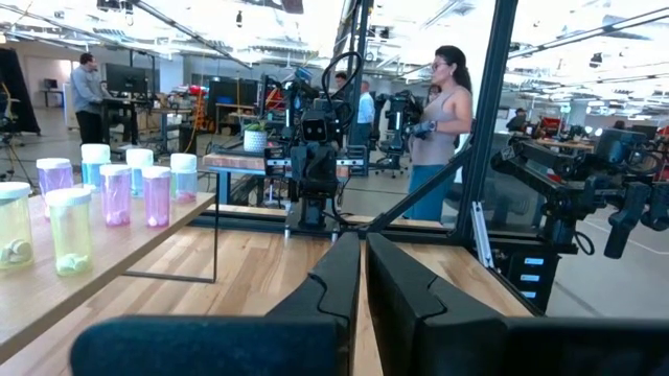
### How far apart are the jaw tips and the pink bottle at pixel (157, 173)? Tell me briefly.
The pink bottle at pixel (157, 173) is 302 millimetres away.

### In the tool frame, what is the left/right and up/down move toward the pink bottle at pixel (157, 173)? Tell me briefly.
Shift 192 millimetres left and 45 millimetres down.

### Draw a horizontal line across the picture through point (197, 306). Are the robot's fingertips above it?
Yes.

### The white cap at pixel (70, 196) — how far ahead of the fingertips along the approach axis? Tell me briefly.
Roughly 135 millimetres.

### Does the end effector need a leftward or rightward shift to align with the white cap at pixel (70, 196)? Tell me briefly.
Should be left.

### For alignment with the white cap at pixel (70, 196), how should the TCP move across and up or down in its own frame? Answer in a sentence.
It's 208 millimetres left and 34 millimetres down in the gripper's frame.

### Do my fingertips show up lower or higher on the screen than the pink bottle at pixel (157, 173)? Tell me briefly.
In the image, the fingertips appear lower than the pink bottle at pixel (157, 173).

